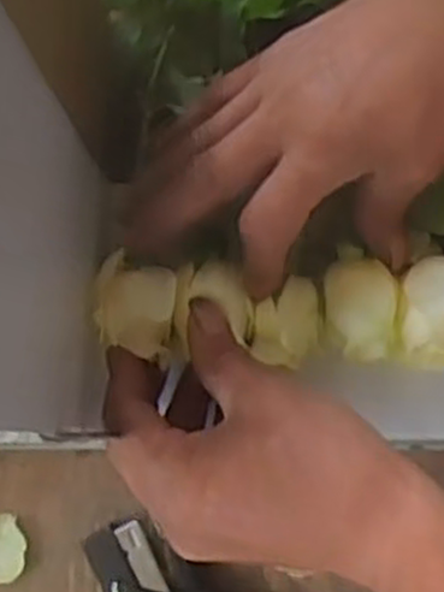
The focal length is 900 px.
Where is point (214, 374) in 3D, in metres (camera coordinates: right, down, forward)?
(-0.003, 0.032, 0.374)

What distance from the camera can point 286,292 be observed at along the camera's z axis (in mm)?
395

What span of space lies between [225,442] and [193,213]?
0.098 metres

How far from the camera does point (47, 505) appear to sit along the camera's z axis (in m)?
0.511

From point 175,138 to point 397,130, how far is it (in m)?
0.104

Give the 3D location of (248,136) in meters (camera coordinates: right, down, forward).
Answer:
(0.011, -0.065, 0.359)

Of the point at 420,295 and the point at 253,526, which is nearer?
the point at 253,526

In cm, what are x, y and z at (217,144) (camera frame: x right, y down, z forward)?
(-0.2, -6.3, 37.0)

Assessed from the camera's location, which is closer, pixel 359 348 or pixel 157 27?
pixel 359 348

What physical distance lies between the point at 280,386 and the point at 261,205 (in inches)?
2.79

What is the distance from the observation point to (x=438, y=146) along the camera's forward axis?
1.172ft

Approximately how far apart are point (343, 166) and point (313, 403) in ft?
0.300

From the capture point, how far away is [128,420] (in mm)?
359

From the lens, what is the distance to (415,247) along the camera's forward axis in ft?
1.352

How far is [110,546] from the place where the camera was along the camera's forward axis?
48.6 centimetres

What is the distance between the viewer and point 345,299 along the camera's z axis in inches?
15.54

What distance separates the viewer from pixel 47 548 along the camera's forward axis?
0.508 metres

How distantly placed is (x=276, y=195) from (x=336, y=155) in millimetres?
28

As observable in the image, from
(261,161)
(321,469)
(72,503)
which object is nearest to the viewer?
(321,469)

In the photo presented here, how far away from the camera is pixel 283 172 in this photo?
0.346m

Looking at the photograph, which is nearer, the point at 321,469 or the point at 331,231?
the point at 321,469

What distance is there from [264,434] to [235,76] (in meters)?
0.156

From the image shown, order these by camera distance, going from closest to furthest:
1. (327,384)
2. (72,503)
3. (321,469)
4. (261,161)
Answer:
(321,469) < (261,161) < (327,384) < (72,503)
